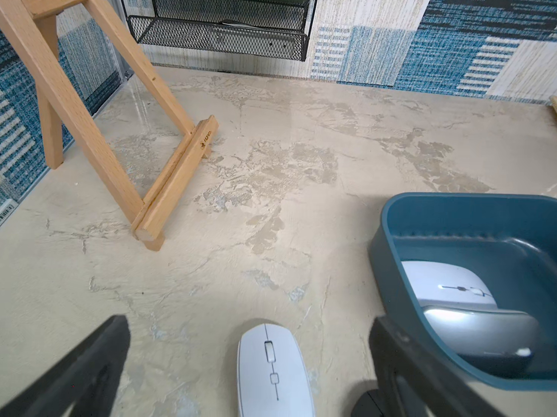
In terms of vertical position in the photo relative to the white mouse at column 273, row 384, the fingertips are further up.
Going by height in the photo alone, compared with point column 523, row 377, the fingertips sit higher.
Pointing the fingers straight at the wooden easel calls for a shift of 168 mm left and 111 mm up.
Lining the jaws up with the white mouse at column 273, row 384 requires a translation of 15 mm right and 125 mm down.
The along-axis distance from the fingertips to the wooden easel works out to 159 mm.
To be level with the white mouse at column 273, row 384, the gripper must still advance 44 mm.
